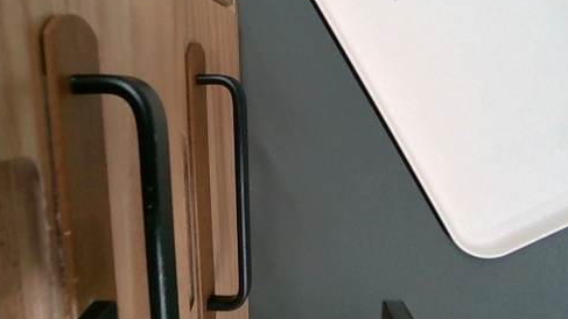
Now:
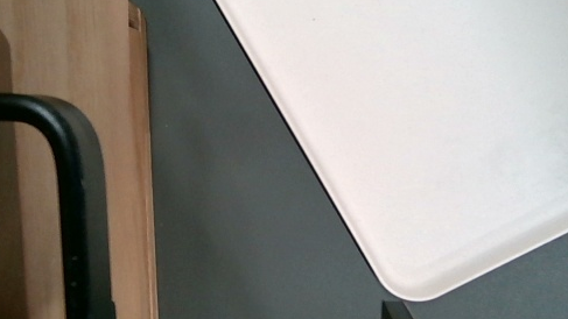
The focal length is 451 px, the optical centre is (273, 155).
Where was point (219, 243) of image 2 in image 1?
[303, 205]
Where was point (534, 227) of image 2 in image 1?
out of view
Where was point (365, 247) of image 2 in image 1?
[439, 209]
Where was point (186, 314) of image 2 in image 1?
[271, 269]
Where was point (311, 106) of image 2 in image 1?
[392, 80]
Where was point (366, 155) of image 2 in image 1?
[442, 125]
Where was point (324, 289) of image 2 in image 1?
[399, 247]
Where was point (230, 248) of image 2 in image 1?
[313, 209]
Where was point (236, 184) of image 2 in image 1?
[319, 151]
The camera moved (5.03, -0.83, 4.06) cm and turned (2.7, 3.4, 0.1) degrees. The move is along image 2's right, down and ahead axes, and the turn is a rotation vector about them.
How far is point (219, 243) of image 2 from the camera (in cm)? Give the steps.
In image 1: (303, 205)
Lens distortion: small
Without the rotation = (303, 205) rotated by (-2.7, -3.4, -0.1) degrees = (276, 226)
Parallax in x = 276 − 219 = 57 px
Pixels from centre = 276 − 273 = 3 px
Depth = (focal length × move right − pixels from centre × move ahead) ÷ parallax = (451 × 5.03 − 3 × 4.06) ÷ 57 = (2268.53 − 12.18) ÷ 57 = 2256.35 ÷ 57 = 39.6 cm
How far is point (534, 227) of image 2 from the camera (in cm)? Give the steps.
In image 1: out of view, so can't triangulate
Estimated depth ≈ 35.7 cm
